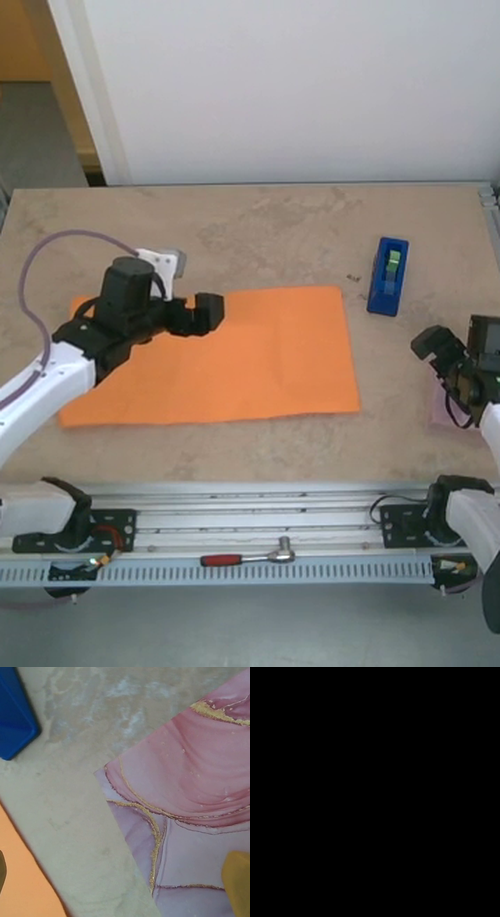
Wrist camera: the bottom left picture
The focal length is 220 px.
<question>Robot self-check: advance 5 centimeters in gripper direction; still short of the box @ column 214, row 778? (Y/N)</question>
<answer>N</answer>
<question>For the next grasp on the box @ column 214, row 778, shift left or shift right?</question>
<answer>right</answer>
